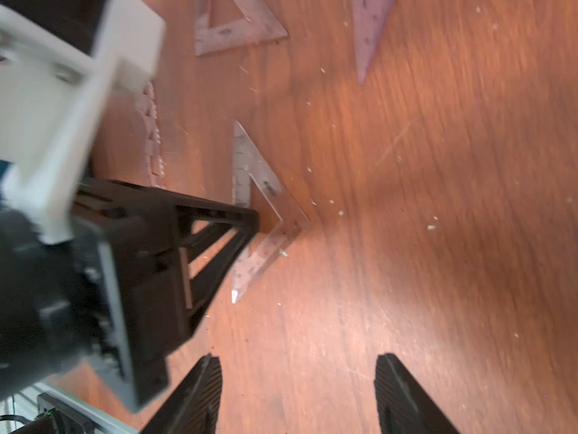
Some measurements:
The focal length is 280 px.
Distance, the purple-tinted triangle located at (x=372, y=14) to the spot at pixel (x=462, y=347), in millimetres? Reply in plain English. Best guess: 146 millimetres.
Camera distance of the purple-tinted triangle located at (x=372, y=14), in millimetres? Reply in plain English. 130 millimetres.
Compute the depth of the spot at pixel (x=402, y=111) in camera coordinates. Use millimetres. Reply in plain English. Its depth is about 125 millimetres.
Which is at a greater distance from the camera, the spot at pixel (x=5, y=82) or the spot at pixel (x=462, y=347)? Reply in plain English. It's the spot at pixel (x=462, y=347).
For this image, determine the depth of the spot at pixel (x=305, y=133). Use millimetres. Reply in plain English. Roughly 156 millimetres from the viewpoint.
